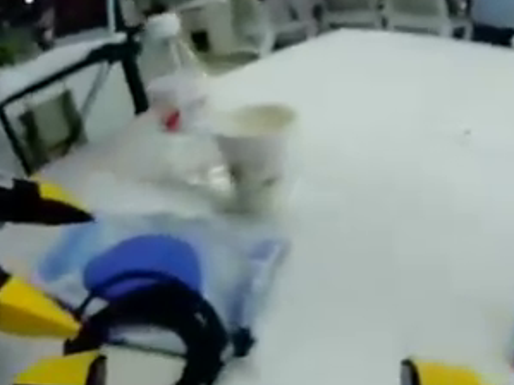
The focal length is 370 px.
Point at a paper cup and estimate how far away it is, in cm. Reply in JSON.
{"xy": [258, 138], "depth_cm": 27.2}
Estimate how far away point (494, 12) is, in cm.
173.7
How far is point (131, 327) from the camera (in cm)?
23.3
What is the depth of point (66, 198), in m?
0.224
